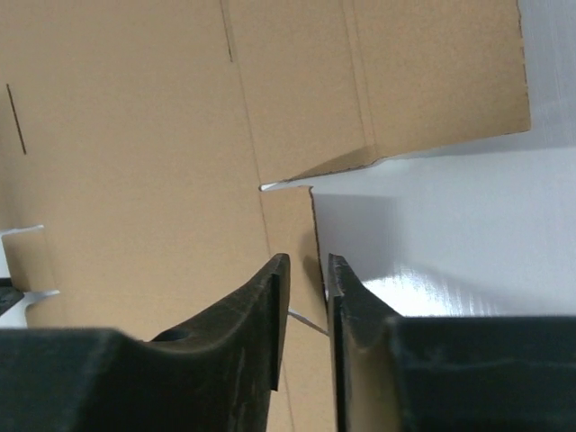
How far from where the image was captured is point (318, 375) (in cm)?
18.2

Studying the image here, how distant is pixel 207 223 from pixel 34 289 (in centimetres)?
25.1

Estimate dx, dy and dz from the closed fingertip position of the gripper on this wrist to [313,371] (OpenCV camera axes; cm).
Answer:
(0.4, 5.5, 3.4)

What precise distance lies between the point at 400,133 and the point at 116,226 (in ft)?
0.682

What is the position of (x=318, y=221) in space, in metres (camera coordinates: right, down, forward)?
(0.014, 0.003, 0.171)

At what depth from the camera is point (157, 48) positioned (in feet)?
0.706

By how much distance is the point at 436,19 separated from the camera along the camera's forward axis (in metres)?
0.123

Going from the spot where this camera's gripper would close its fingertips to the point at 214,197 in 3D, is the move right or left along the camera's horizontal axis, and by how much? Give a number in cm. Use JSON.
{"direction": "left", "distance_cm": 4.5}

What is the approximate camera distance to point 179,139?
0.216m

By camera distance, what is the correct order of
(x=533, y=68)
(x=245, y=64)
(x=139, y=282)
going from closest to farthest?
(x=533, y=68) < (x=245, y=64) < (x=139, y=282)

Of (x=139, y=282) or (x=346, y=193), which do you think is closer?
(x=346, y=193)

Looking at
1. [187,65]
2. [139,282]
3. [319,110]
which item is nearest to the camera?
[319,110]

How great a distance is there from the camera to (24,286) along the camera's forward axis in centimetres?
38.2

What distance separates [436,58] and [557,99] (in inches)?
1.54

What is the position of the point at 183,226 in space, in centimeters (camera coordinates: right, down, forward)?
(-5.8, 0.6, 22.5)

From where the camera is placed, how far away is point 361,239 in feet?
0.520

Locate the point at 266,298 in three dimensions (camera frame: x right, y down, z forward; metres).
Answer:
(-0.005, 0.020, 0.097)

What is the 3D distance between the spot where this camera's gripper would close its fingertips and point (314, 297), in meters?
0.034

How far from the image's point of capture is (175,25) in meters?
0.204

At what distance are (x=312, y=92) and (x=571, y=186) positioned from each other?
0.327 feet

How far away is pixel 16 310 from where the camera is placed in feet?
1.312

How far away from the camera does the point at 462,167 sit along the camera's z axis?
129 mm

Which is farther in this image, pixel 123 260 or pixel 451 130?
pixel 123 260

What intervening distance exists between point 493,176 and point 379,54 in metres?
0.059

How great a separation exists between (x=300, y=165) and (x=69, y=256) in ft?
0.784

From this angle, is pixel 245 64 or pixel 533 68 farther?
pixel 245 64

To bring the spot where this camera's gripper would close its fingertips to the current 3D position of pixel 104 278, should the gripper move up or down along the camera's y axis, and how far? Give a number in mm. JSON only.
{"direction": "down", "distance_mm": 27}
